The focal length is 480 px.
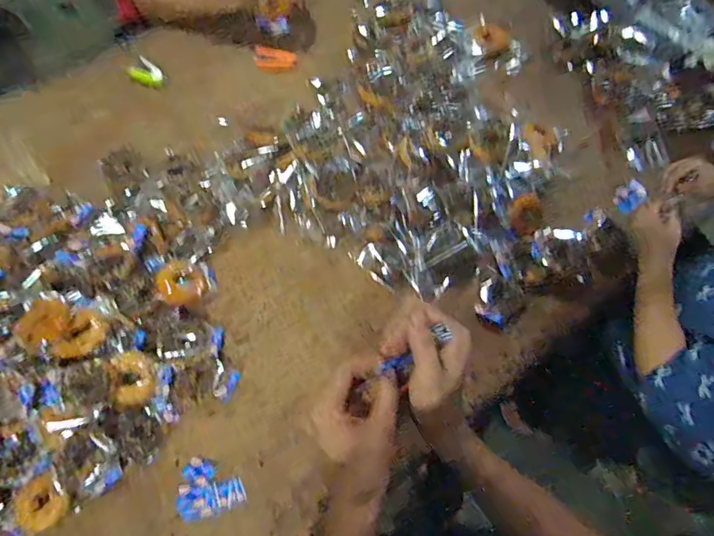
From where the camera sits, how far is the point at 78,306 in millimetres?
901

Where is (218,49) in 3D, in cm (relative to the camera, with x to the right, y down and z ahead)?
(-33.9, -53.8, 121.5)

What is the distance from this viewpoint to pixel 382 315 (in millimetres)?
937

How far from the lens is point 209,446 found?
86.1 cm

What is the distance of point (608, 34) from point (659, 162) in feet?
1.086

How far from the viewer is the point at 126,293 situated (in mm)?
930

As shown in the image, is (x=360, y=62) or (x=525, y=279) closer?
(x=525, y=279)

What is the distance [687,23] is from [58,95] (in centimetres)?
151.6

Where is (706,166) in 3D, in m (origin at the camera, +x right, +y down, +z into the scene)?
(0.682, -0.198, 0.870)

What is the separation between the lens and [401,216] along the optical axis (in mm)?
966

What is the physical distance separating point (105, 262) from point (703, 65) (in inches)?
52.48

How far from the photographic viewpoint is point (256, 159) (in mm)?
992

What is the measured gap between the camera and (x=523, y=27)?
1.198 meters

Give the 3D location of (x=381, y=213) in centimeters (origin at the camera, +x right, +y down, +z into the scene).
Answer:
(5.0, -10.9, 96.3)

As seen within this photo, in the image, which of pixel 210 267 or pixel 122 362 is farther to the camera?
pixel 210 267

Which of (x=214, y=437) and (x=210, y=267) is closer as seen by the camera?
(x=214, y=437)

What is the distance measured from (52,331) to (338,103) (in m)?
0.689

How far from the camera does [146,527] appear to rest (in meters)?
0.830

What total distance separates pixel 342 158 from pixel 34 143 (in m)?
0.697

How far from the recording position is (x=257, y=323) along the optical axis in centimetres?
95.6

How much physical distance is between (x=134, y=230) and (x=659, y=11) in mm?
1272
